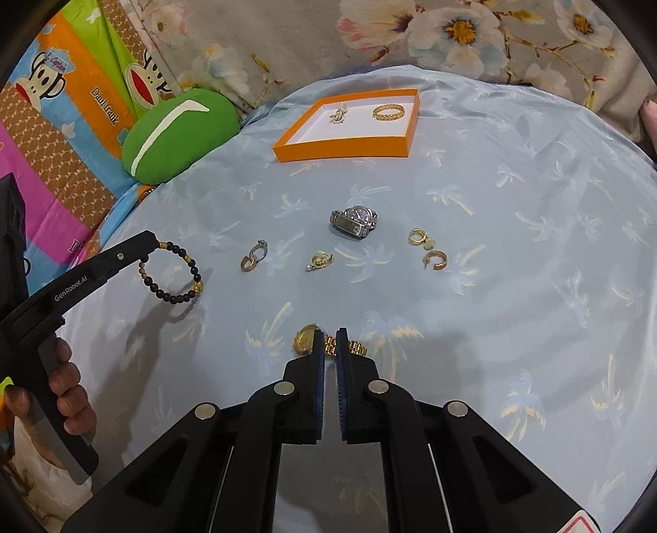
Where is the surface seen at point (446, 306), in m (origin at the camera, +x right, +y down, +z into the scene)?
(0.080, 0.021, 0.161)

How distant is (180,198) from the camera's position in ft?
1.359

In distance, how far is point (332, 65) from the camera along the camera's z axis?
44.5 centimetres

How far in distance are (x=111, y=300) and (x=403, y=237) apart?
0.418 m

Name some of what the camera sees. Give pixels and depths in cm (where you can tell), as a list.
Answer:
- pearl earring [321,260]: 21.5 cm
- silver watch [353,222]: 21.4 cm
- gold watch [329,345]

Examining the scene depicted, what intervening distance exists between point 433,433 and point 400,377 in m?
0.081

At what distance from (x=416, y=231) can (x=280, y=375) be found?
0.157 metres

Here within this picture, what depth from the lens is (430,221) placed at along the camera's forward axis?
212 millimetres

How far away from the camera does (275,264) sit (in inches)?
9.02

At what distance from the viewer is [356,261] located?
206 millimetres

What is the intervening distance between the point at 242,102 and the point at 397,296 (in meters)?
0.713

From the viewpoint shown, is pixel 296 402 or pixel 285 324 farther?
pixel 285 324

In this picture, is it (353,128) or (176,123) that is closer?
(353,128)

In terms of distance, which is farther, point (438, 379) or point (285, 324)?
point (285, 324)

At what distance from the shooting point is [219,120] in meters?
0.537

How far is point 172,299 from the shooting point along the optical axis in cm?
20.4

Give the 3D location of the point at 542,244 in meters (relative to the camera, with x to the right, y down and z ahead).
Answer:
(0.184, -0.027, 0.162)

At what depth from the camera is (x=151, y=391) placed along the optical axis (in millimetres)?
176
